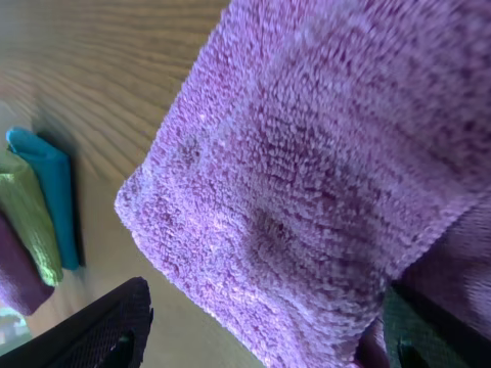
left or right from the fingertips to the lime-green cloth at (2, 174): Left.
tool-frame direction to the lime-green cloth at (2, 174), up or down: Down.
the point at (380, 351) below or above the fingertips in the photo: Below.
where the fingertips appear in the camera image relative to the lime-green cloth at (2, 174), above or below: Below.
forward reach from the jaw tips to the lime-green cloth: 20.4cm.
